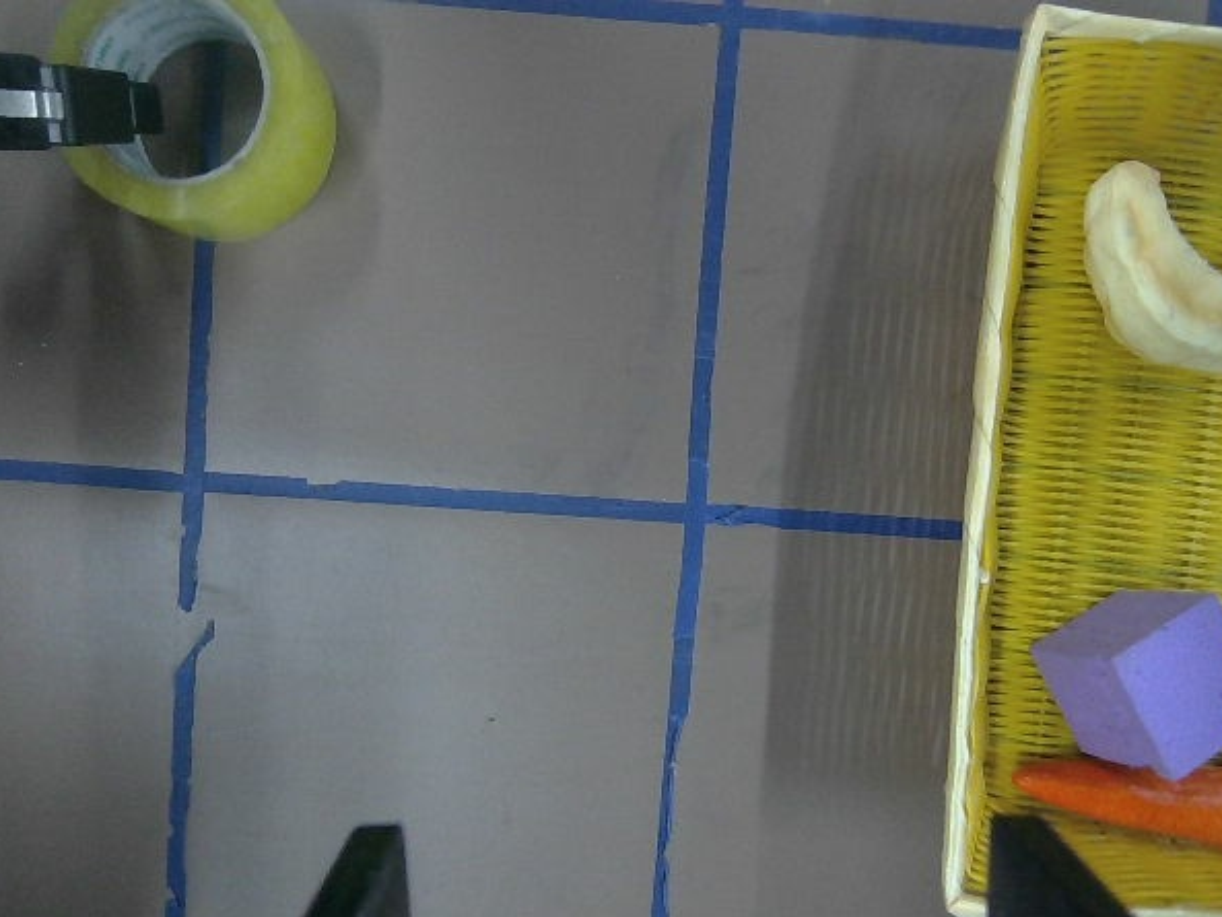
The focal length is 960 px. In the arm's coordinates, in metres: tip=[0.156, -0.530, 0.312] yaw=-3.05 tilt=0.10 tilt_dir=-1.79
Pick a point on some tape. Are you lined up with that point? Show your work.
Tape: at (266, 184)
Going straight down, the gripper lands at: (631, 612)
Gap right in the image ≈ -0.159 m
Gap up in the image ≈ 0.199 m
Image right, in the arm's axes = (cos(yaw), sin(yaw)) = (cos(-3.05), sin(-3.05)) = (-0.996, -0.091)
Image up, in the arm's axes = (-sin(yaw), cos(yaw)) = (0.091, -0.996)
Move = gap right × image right + gap up × image up = -0.159 × (-0.996, -0.091) + 0.199 × (0.091, -0.996) = (0.176, -0.184) m
New position = tip + move = (0.156, -0.530) + (0.176, -0.184) = (0.332, -0.714) m
Length of the move = √(0.176² + (-0.184)²) = 0.255 m
Lined up (within 0.02 m)? 0.255 ≥ 0.02, so no
